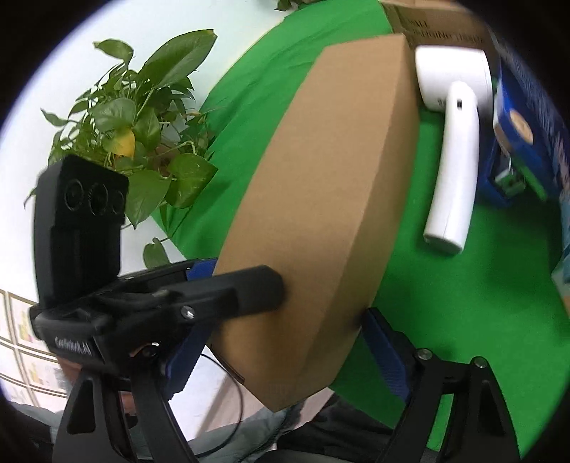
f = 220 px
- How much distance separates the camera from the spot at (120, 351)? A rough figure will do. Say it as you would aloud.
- Fifty-one millimetres
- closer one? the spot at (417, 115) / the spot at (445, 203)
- The spot at (445, 203)
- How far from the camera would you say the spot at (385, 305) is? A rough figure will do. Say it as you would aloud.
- One hundred ten millimetres
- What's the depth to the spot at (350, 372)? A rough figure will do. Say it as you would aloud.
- One hundred ten millimetres
